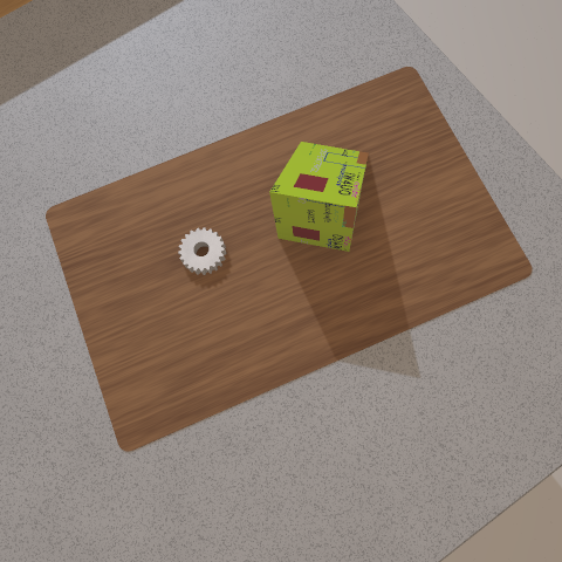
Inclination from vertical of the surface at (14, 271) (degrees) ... 90
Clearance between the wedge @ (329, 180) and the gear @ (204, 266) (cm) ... 6.1
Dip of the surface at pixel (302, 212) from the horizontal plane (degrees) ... 90
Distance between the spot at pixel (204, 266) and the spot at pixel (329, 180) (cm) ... 16.9
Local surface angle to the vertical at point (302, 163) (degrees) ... 46
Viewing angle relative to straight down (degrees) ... 17
